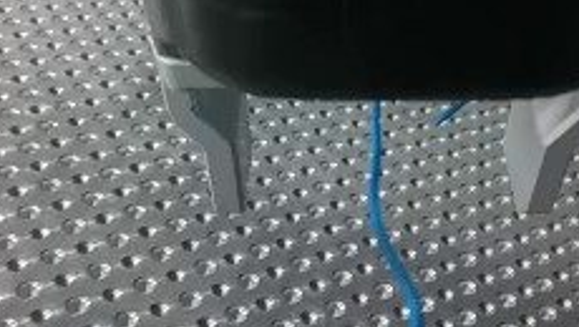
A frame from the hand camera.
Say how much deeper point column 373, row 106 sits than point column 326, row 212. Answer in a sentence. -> Point column 373, row 106 is more remote from the camera than point column 326, row 212 by 8.5cm.
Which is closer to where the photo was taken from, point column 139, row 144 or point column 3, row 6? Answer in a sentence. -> Of point column 3, row 6 and point column 139, row 144, the one nearer the lens is point column 139, row 144.
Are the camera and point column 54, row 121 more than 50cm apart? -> No.
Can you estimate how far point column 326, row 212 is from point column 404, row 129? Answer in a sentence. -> The Euclidean distance from point column 404, row 129 to point column 326, row 212 measures 10.7cm.
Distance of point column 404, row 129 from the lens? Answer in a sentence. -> The camera sees point column 404, row 129 at a depth of 47.1cm.
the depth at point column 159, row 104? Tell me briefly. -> Point column 159, row 104 appears at a camera distance of 43.0cm.
